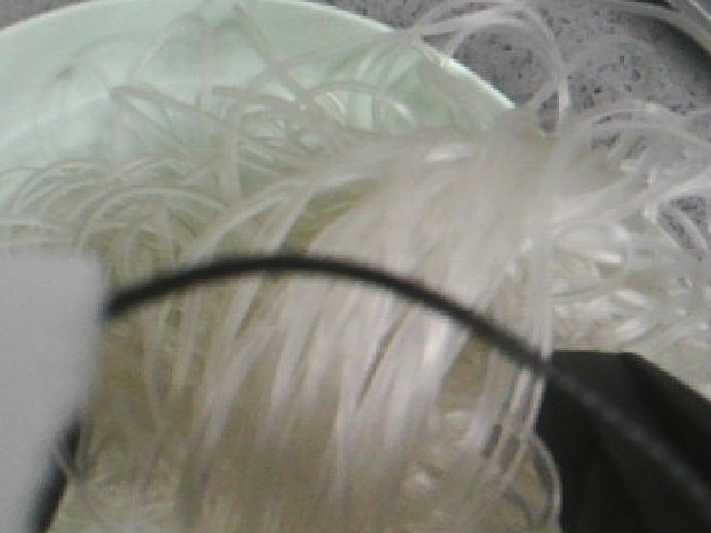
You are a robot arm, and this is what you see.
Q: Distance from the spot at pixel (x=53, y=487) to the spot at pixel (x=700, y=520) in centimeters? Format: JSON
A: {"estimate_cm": 6.5}
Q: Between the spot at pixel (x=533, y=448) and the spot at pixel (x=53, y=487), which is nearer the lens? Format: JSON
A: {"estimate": "spot at pixel (x=53, y=487)"}
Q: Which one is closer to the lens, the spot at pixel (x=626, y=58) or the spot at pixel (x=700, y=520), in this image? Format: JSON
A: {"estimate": "spot at pixel (x=700, y=520)"}
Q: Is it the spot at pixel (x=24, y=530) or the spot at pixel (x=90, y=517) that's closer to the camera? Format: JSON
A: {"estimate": "spot at pixel (x=24, y=530)"}
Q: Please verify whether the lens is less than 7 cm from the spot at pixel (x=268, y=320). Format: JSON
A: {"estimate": false}
